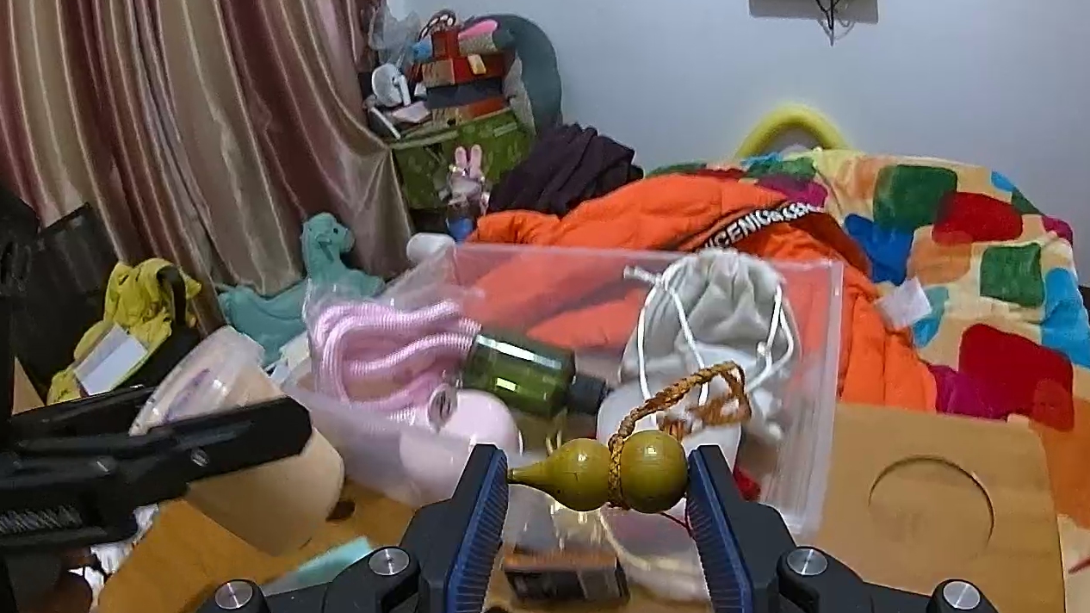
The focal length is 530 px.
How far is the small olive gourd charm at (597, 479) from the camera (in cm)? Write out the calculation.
Actual size ≈ 1.5 cm
Edge pixels: (597, 440), (597, 507)
Size in the image = 507 − 440 = 67 px
Depth = focal length × actual size / size in the image = 530 × 1.5 / 67 = 11.9 cm
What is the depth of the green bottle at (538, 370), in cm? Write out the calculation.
Actual size ≈ 3.8 cm
Edge pixels: (525, 413), (547, 344)
Size in the image = √((547 − 525)² + (413 − 344)²) = 72 px
Depth = focal length × actual size / size in the image = 530 × 3.8 / 72 = 28.0 cm
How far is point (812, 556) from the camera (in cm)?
7.4
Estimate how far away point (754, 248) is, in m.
0.44
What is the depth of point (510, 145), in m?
1.81
